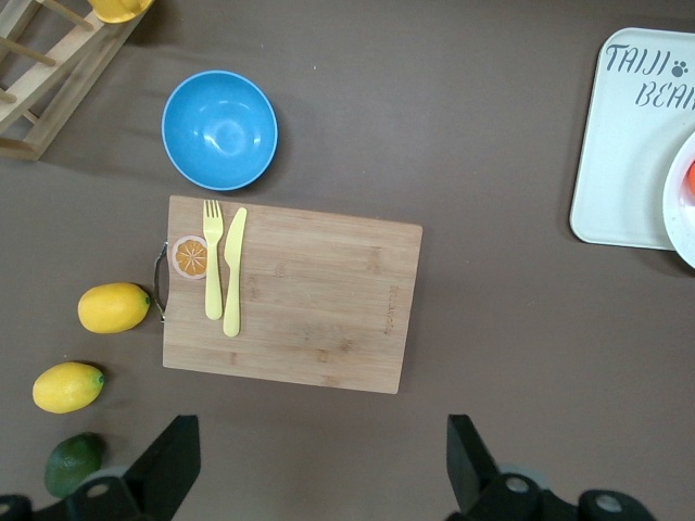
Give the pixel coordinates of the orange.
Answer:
[691, 180]

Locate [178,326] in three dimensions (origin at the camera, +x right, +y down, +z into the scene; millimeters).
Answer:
(-235, 84, 572)

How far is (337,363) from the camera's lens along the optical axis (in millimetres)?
583

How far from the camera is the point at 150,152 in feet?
1.794

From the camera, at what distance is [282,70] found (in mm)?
530

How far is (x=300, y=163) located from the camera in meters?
0.550

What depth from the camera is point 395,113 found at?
54.0 centimetres

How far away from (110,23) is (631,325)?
2.499 feet

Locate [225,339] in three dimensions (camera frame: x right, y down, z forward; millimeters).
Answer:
(-172, 102, 576)

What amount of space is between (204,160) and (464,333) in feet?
1.367

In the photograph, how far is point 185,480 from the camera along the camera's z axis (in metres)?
0.139

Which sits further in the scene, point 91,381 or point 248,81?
point 91,381

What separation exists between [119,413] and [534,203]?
65.6 cm

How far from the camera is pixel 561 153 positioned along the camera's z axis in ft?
1.803

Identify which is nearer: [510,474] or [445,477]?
[510,474]

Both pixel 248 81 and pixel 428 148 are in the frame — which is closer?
pixel 248 81

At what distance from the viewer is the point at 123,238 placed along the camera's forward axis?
56.5cm

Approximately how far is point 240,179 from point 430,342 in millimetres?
337
